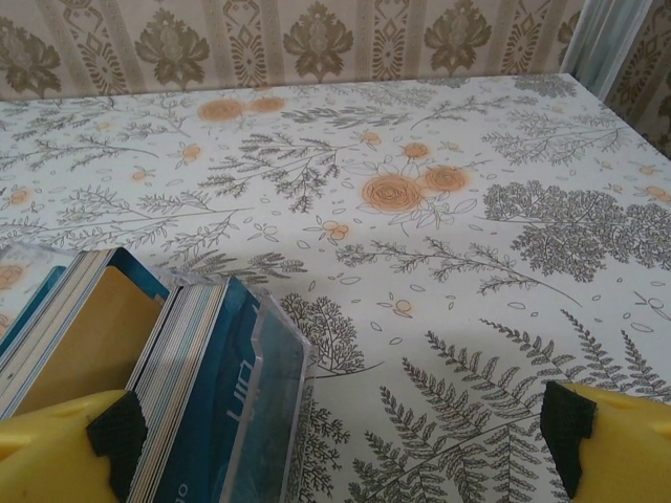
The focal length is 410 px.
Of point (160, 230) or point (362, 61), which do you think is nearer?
point (160, 230)

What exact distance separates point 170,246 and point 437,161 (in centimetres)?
19.4

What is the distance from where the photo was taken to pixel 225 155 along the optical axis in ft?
1.014

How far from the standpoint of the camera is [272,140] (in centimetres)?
32.3

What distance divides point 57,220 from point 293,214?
15.1 cm

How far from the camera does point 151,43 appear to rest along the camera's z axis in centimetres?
38.6

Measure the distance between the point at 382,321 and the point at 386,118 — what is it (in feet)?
0.667

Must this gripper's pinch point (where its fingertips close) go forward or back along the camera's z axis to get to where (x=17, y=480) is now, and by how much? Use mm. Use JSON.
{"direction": "back", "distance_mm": 34}

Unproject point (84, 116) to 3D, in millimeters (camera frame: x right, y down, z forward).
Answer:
(-221, -117, 351)

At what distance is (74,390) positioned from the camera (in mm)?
119

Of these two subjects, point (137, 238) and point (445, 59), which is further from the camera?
point (445, 59)

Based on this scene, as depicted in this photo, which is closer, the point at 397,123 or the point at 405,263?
the point at 405,263

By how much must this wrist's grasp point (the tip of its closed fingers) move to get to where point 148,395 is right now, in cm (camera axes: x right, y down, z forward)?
(-5.8, 0.7, 2.8)

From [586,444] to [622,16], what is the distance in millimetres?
458

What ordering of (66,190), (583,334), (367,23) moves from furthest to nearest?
1. (367,23)
2. (66,190)
3. (583,334)

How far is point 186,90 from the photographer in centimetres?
42.1

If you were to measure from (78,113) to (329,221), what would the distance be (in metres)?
0.263

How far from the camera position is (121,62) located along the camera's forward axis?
39.5cm

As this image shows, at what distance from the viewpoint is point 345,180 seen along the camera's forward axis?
286 millimetres

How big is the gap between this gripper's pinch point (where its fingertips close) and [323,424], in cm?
8.6

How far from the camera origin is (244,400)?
14.0 cm

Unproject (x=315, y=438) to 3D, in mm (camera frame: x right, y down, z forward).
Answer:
(-10, 77, 167)

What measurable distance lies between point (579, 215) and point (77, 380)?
0.278 meters

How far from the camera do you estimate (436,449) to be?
0.164m

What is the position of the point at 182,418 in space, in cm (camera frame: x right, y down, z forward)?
(-4.4, 4.7, 11.5)

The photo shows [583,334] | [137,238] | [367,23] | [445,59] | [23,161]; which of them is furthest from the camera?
[445,59]

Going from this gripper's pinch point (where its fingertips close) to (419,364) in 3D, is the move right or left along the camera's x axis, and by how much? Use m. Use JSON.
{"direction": "right", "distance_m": 0.036}
